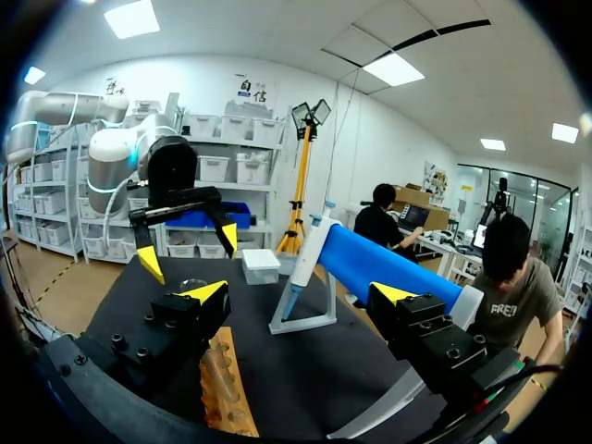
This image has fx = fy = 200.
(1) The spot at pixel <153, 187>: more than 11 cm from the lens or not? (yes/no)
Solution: Yes
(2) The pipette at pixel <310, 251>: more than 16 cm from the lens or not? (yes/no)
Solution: Yes
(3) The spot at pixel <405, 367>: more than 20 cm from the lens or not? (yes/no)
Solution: Yes
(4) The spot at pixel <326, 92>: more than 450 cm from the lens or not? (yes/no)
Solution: No
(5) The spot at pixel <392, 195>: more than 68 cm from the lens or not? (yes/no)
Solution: Yes
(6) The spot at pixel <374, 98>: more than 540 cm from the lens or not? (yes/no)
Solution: No
